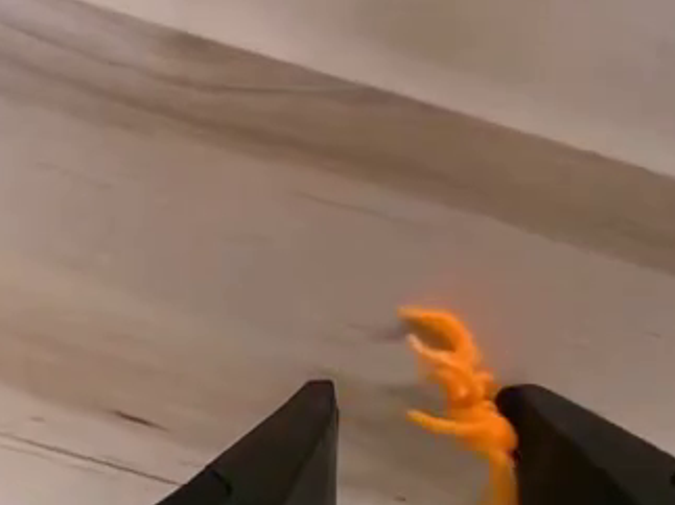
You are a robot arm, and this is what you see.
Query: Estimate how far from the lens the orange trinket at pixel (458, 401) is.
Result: Around 9.1cm
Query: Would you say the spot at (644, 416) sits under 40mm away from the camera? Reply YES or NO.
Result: NO
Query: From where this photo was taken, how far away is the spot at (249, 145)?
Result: Around 7.8cm
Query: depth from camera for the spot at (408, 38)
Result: Around 7.1cm
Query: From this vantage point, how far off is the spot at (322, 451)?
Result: Around 8.3cm
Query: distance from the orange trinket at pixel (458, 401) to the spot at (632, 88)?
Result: Around 4.5cm
